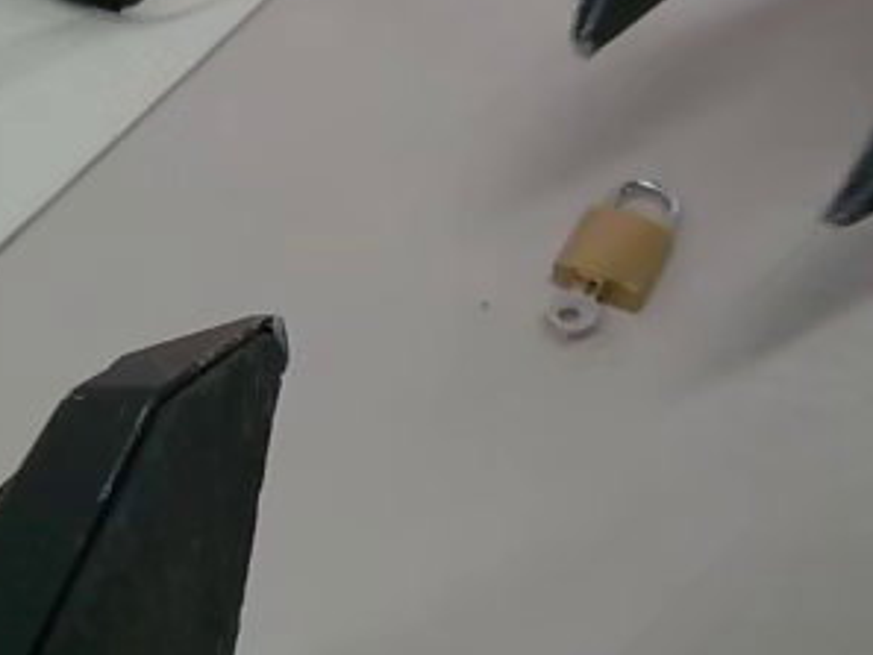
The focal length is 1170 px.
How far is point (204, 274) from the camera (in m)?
0.294
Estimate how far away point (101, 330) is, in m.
0.280
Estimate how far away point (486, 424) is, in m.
0.262
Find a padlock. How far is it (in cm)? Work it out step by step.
Pixel: (615, 251)
Endpoints: (579, 222), (665, 259)
Size in pixels = √((665 - 579)² + (259 - 222)²) = 94 px
Physical size ≈ 2.4 cm
Distance = focal length · physical size / size in pixels = 1170 · 2.4 / 94 = 29.9 cm
